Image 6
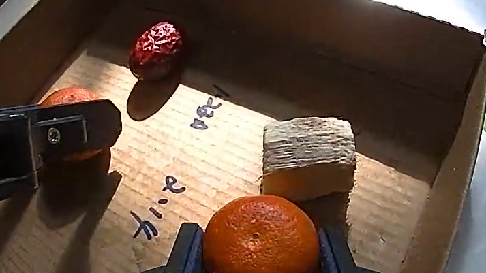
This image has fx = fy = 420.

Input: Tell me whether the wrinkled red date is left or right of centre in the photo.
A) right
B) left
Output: B
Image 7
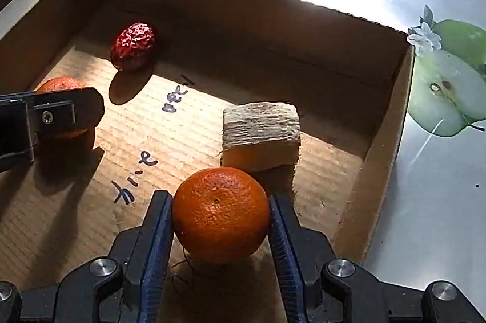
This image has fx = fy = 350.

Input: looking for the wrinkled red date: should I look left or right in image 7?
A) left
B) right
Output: A
